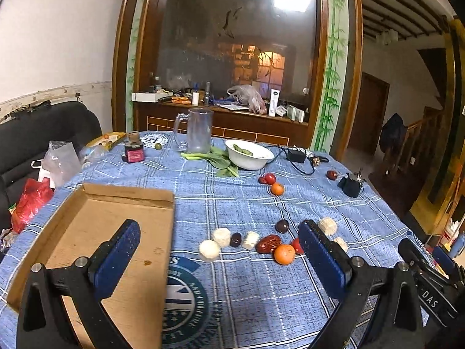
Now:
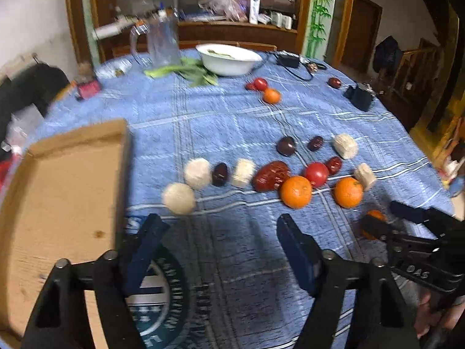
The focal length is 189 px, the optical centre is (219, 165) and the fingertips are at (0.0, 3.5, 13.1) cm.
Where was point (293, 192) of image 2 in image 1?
[281, 253]
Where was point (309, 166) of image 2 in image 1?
[295, 239]
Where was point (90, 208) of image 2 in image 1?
[140, 246]
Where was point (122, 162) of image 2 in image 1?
[171, 221]
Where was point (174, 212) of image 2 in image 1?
[206, 257]
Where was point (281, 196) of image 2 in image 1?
[274, 256]
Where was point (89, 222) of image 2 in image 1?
[138, 253]
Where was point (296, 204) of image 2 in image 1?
[283, 261]
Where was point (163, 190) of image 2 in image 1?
[196, 244]
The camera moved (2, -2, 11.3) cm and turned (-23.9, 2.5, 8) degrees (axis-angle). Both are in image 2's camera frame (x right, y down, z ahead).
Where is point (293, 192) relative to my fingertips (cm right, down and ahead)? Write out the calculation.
Same point in image 1: (281, 253)
Lens distortion: too large to triangulate
Estimated depth ≈ 17.1 cm
Right of the camera ≈ 7.1 cm
Down from the camera ≈ 2.5 cm
Offset = (right, down, depth) - fingertips = (7.1, 2.5, 17.1) - (0.0, 3.5, 13.1) = (7.1, -1.0, 4.0) cm
Is that point where the fingertips would close? no
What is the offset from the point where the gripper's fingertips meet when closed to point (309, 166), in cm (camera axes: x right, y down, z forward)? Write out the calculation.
Same point in image 1: (295, 239)
Lens distortion: too large to triangulate
Estimated depth ≈ 19.7 cm
Right of the camera ≈ 10.2 cm
Down from the camera ≈ 0.1 cm
Offset = (right, down, depth) - fingertips = (10.2, 0.1, 19.7) - (0.0, 3.5, 13.1) = (10.2, -3.4, 6.6) cm
Is that point where the fingertips would close? no
